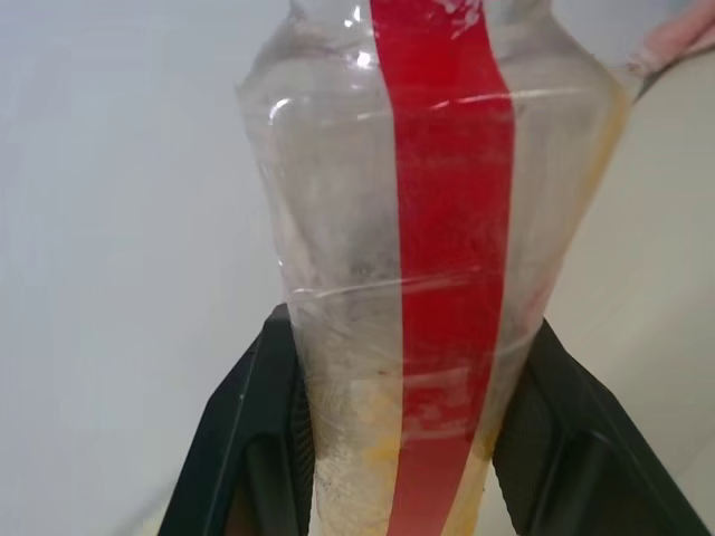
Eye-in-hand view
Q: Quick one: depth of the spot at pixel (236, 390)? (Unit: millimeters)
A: 62 millimetres
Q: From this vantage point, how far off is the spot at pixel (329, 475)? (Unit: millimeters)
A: 76 millimetres
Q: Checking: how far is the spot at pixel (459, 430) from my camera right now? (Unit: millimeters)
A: 68 millimetres
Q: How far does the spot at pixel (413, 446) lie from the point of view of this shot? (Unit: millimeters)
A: 70 millimetres
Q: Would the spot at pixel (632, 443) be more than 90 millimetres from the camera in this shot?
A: no
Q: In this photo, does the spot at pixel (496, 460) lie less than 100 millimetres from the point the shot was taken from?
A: yes
